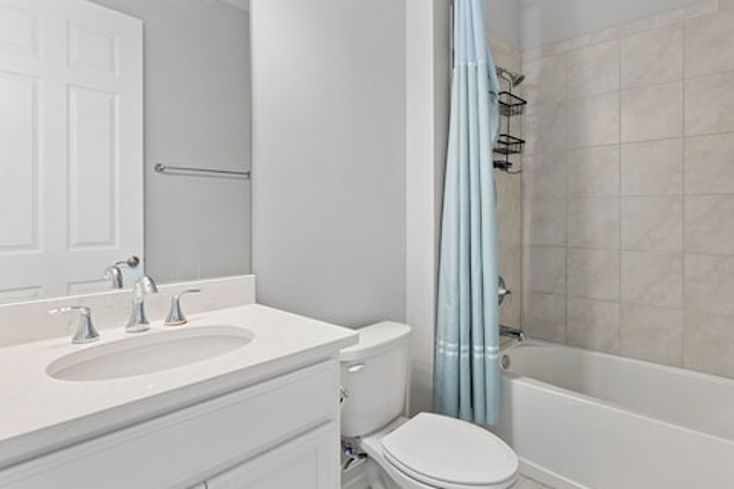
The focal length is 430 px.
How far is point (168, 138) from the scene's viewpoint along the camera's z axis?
4.38ft

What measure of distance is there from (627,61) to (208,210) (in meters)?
2.17

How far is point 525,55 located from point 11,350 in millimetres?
2677

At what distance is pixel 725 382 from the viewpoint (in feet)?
6.02

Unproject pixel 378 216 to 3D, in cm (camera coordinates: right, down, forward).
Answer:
(6, -13, 191)

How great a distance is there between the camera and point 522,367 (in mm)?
2323

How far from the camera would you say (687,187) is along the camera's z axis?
194cm

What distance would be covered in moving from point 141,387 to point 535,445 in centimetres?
166

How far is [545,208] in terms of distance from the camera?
246 cm

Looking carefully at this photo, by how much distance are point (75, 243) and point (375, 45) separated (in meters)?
1.35

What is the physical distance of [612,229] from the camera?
2.20 m

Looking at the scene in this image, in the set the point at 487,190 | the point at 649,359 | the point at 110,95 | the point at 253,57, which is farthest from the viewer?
the point at 649,359

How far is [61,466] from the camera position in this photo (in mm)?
720

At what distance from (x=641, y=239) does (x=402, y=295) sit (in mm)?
1276

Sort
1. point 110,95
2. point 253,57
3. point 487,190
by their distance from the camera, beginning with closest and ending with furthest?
point 110,95
point 253,57
point 487,190

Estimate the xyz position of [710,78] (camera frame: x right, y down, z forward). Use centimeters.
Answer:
(163, -79, 184)

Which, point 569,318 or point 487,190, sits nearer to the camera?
point 487,190

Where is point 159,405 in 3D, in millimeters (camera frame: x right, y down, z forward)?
(-352, 276, 802)

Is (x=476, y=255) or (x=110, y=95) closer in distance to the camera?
(x=110, y=95)

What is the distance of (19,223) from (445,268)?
1.42 metres

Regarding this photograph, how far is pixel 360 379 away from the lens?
1526mm

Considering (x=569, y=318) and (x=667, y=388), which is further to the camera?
(x=569, y=318)

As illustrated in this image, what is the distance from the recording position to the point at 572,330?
238cm
